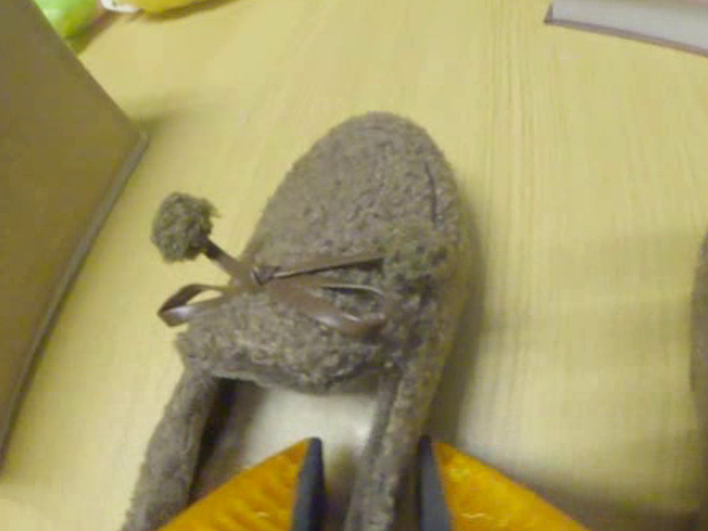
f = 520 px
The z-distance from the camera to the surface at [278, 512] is 4.2in.
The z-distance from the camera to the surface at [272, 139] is 11.2in.
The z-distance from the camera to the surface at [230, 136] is 11.7in.
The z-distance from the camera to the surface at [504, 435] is 6.6in.
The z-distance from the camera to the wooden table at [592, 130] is 8.8in.
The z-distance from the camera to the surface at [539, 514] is 4.0in.
